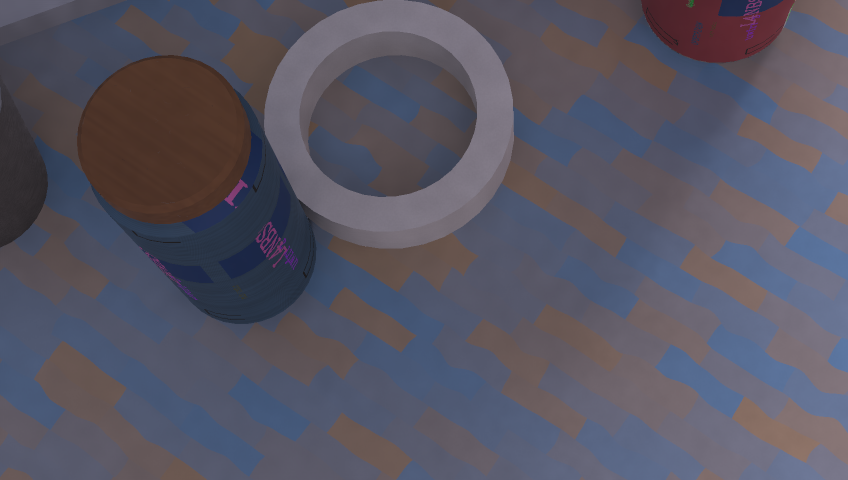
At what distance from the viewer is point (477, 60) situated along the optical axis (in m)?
0.57

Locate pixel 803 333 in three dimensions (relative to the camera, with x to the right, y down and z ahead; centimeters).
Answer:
(15.6, 3.8, 55.3)

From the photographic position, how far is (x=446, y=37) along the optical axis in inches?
22.80

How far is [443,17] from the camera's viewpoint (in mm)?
582

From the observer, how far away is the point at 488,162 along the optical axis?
561mm

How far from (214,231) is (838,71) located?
29.2 centimetres

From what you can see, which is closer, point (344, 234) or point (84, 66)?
point (344, 234)

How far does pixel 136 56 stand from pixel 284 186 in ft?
0.50

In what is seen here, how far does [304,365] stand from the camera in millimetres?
565

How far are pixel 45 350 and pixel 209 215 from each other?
0.17 meters

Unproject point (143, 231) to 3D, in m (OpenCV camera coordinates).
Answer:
(-0.094, -0.003, 0.452)

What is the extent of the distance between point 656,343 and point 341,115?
17.0 centimetres

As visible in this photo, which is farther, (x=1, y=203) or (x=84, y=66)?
(x=84, y=66)

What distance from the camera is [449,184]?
1.834 ft

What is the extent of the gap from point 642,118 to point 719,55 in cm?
4.2

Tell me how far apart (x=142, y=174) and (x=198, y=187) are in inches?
0.76

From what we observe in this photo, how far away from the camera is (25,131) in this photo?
56.0 cm

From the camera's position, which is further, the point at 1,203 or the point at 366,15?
the point at 366,15

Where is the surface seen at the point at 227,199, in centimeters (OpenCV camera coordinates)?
(-6.6, -1.4, 45.1)

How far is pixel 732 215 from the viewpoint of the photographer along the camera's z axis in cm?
57.1

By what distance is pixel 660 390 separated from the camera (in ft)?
1.81
